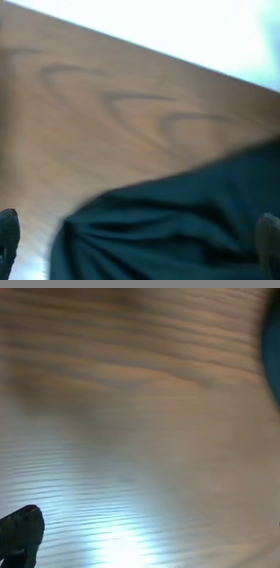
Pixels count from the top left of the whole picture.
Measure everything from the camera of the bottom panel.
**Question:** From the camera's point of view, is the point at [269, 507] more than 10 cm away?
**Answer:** Yep.

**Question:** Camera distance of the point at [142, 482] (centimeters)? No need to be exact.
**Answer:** ~24 cm.

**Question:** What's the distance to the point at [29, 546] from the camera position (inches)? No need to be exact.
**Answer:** ~4 in.

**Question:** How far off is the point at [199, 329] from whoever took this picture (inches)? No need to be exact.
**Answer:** ~9 in.

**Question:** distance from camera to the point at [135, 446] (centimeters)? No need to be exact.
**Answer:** ~23 cm.

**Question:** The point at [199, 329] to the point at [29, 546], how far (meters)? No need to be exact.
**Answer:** ~0.22 m.

